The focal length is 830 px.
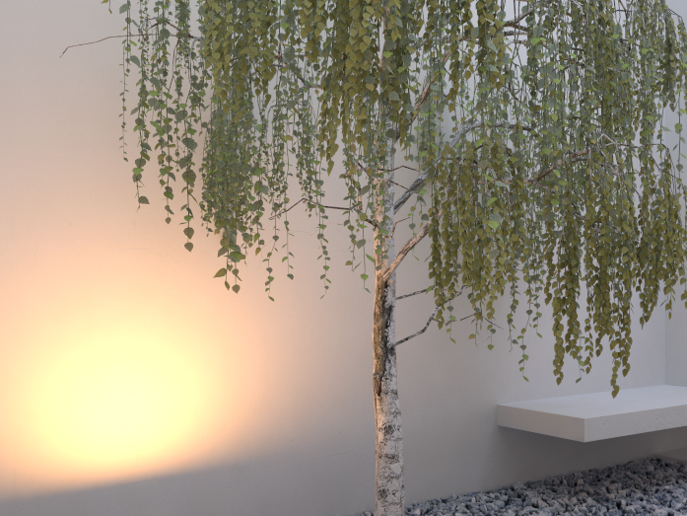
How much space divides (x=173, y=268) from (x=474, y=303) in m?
1.24

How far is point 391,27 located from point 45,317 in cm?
186

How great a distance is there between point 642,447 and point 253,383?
7.27 feet

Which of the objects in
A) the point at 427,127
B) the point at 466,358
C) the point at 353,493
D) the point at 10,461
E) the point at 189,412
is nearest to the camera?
the point at 427,127

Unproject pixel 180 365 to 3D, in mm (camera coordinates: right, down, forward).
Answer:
(-596, 418, 3451)

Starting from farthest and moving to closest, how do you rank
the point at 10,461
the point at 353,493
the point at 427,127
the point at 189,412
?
the point at 353,493
the point at 189,412
the point at 10,461
the point at 427,127

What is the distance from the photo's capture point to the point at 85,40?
11.1 feet

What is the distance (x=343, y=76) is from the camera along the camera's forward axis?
2.36 m

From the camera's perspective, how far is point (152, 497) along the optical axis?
11.1 ft

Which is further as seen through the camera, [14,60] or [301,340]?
[301,340]

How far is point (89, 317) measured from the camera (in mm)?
3342

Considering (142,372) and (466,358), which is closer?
(142,372)

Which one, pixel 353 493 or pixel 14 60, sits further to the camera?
pixel 353 493

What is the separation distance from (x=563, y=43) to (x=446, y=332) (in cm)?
161

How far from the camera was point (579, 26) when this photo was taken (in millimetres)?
2886

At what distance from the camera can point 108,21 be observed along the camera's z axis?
3425mm

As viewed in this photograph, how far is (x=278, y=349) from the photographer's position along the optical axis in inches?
142

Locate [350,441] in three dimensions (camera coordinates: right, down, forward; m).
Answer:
(0.04, 0.80, 3.70)

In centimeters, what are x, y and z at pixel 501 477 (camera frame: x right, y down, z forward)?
(77, 108, 399)

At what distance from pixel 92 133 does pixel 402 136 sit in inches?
58.3

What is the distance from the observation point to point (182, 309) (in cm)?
347

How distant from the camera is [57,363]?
3296 millimetres

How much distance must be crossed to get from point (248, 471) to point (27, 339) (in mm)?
939
